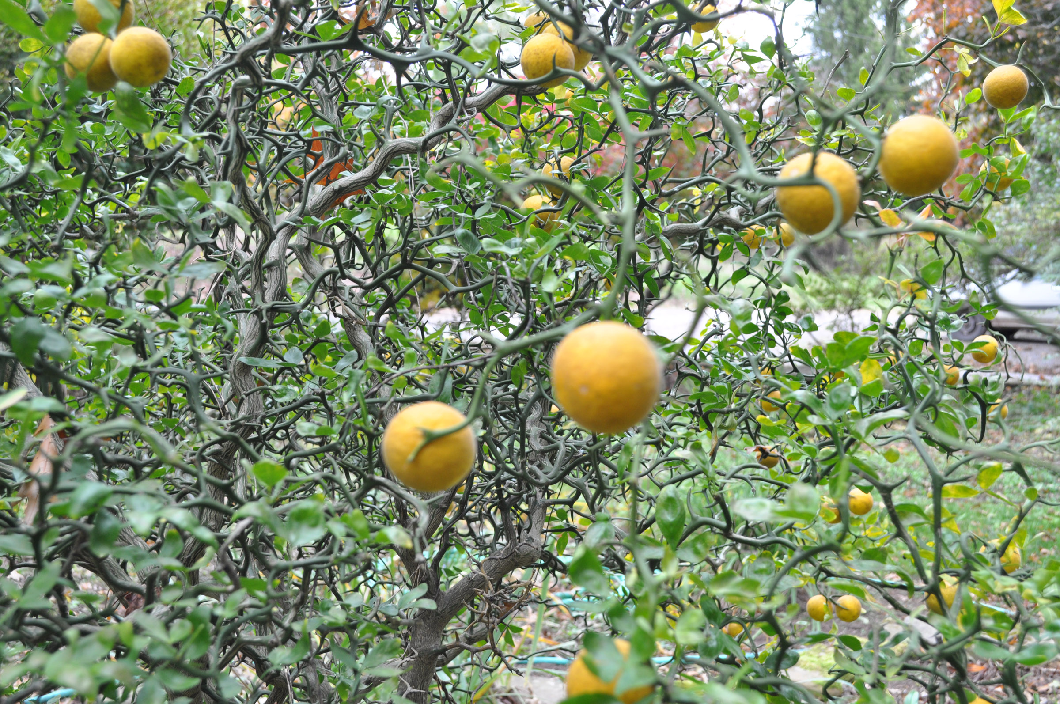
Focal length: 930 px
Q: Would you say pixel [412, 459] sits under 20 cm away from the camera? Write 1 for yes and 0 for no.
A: 0
